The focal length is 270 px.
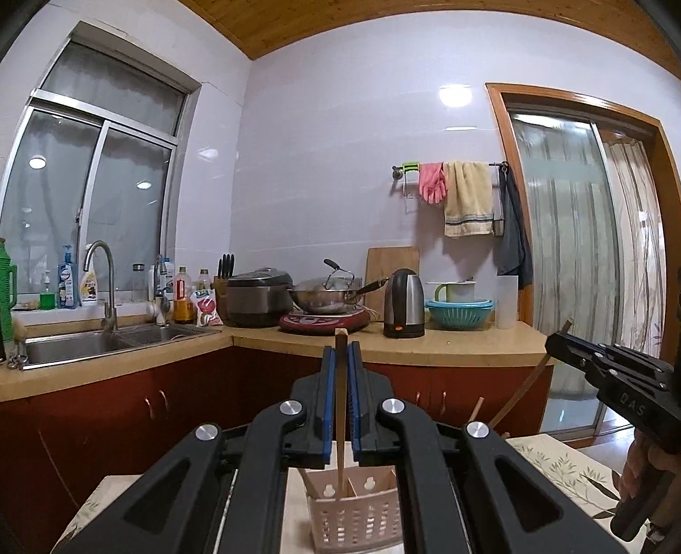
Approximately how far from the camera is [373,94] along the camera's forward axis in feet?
4.49

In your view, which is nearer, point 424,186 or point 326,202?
point 424,186

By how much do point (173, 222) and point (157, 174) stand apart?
1.227 feet

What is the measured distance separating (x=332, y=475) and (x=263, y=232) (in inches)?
59.56

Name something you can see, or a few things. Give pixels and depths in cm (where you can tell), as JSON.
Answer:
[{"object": "wok", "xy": [328, 297], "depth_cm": 105.2}, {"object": "leaf-print cloth", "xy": [574, 471]}, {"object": "rice cooker", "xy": [257, 299], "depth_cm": 110.5}, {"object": "teal colander", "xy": [460, 314], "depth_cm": 94.5}, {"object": "steel kettle", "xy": [403, 304], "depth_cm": 89.2}]

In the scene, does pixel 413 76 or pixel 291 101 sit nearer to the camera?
pixel 413 76

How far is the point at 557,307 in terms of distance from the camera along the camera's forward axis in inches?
48.14

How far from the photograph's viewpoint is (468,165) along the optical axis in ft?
3.62

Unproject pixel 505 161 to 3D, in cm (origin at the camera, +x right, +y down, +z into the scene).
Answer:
(79.3, -56.0, 104.9)

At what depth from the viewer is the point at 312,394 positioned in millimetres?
83

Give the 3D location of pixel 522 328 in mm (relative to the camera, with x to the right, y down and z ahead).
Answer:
(731, 202, 900)

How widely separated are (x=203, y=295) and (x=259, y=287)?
330 millimetres

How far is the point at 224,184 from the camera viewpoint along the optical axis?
5.478ft

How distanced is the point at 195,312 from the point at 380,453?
1.30 meters

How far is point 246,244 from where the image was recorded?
1.67m

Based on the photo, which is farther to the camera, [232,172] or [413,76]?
[232,172]

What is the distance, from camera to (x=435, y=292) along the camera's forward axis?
1.05m

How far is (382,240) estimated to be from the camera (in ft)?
4.45
